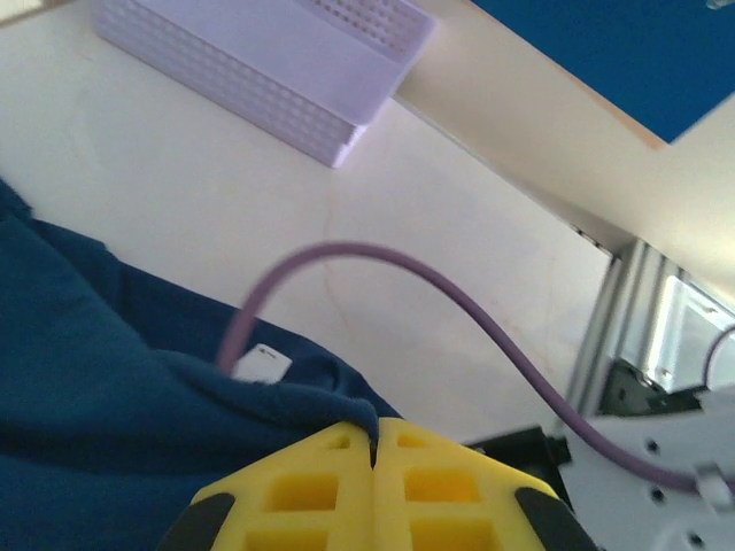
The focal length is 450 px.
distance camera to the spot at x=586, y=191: 63 centimeters
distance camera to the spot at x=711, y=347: 58 centimeters
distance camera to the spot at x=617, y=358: 52 centimeters
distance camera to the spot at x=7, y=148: 41 centimeters
